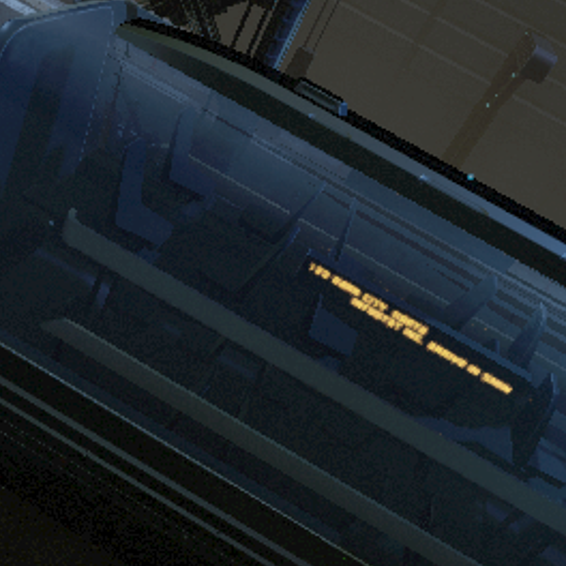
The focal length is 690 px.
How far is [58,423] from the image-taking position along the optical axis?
652 centimetres

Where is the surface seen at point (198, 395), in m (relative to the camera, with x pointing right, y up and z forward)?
(-0.84, -1.07, 6.66)

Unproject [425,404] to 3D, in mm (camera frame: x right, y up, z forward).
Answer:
(1187, -1015, 5992)

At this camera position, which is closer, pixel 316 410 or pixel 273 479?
pixel 273 479

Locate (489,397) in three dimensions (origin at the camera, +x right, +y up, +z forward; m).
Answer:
(2.09, -1.16, 7.26)

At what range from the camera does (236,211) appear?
13.1 metres

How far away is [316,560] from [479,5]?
707 inches

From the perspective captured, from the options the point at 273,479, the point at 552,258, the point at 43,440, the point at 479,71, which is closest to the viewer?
the point at 552,258

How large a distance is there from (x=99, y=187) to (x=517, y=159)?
17.7 metres

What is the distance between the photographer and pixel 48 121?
681 centimetres

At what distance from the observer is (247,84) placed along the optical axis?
5651 mm

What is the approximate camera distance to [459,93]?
21.2 m

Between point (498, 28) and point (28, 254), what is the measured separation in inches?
647

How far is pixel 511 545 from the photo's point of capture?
8.05 meters

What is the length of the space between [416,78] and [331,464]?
16.3m

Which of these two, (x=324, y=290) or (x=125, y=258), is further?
(x=125, y=258)

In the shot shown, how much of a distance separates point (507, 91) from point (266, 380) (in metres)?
14.7

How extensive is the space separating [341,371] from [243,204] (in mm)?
2374

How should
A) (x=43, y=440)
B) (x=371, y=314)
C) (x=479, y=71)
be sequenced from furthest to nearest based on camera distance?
(x=479, y=71) → (x=43, y=440) → (x=371, y=314)

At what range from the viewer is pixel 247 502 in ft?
21.0

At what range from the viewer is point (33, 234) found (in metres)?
8.55

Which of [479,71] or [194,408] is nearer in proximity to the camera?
[194,408]

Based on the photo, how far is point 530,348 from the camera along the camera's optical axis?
6860mm
